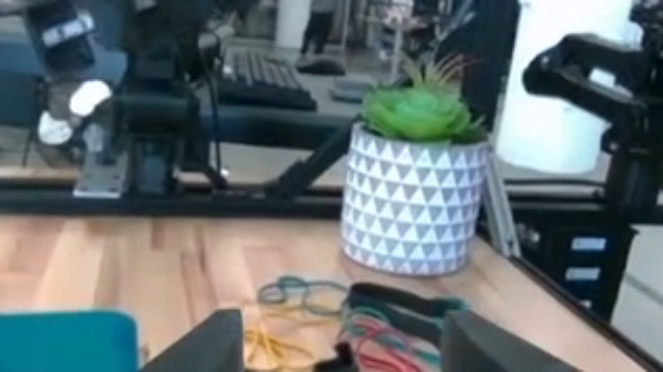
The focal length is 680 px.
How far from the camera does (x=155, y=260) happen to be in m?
0.576

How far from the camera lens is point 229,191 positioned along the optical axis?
28.88 inches

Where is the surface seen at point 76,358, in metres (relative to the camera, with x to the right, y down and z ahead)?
(-0.132, 0.089, 0.338)

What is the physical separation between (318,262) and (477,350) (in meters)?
0.529

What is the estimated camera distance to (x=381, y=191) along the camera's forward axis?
2.024 feet

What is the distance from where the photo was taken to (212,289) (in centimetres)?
53.7

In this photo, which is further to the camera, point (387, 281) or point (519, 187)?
point (519, 187)

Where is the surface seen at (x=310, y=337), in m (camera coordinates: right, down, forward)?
(-0.015, 0.107, 0.473)

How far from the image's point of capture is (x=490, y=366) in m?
0.087

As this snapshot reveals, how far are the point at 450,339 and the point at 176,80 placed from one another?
61.6 centimetres

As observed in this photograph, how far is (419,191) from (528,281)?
5.18 inches

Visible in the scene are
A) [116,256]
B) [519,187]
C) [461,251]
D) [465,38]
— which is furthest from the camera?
[519,187]

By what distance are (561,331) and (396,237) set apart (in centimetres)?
16.0

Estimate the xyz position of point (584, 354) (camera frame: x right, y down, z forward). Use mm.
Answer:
(183, 123, 498)

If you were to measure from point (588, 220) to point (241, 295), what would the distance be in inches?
17.78

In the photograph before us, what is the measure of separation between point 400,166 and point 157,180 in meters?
0.251

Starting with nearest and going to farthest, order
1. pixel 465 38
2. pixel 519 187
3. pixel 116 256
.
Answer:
pixel 116 256, pixel 465 38, pixel 519 187

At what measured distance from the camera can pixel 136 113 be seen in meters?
0.681

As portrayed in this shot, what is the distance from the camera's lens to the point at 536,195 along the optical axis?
31.92 inches

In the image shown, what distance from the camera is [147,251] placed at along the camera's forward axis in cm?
59.4

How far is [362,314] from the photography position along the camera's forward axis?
1.669 feet

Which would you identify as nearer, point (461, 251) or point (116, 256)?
point (116, 256)
